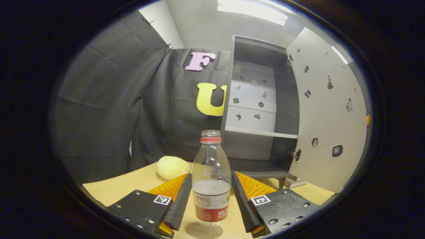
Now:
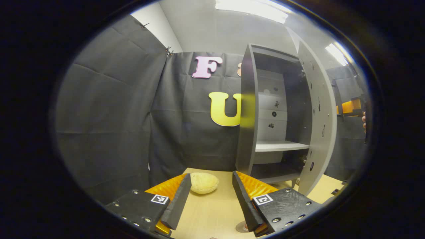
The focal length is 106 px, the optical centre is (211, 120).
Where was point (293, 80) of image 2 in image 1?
[281, 71]
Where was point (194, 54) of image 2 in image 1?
[190, 50]
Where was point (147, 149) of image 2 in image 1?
[132, 132]
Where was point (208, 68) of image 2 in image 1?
[201, 62]
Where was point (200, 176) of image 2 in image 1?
[168, 159]
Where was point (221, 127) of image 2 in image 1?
[205, 117]
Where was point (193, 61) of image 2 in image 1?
[188, 56]
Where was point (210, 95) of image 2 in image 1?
[198, 85]
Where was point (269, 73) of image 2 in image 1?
[259, 66]
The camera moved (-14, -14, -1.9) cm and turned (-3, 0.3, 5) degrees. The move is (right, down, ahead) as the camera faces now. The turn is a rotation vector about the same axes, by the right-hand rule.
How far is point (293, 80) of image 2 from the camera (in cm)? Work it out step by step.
In image 1: (281, 71)
Lens distortion: too large to triangulate
Depth by eye ≈ 57.1 cm
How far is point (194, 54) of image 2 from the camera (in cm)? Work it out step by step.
In image 1: (190, 50)
Lens distortion: too large to triangulate
Depth by eye ≈ 99.0 cm
